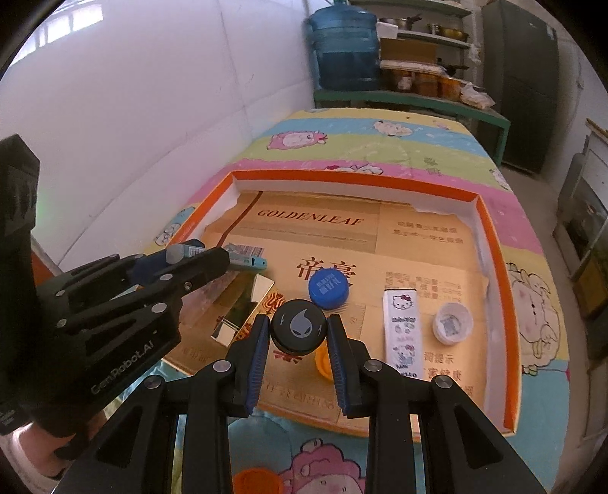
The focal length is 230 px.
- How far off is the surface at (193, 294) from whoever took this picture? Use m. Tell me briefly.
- Along the camera's viewing axis, the surface at (193, 294) is 0.171 m out.
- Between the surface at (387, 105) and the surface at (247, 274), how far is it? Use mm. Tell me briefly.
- distance from the surface at (247, 274) to the surface at (387, 105) is roughly 926 mm
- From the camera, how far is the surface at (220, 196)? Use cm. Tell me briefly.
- In camera coordinates, the surface at (220, 196) has a depth of 26.6 cm.
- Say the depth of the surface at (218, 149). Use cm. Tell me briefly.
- The surface at (218, 149) lies at roughly 37.4 cm from the camera.
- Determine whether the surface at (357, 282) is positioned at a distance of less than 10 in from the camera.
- Yep
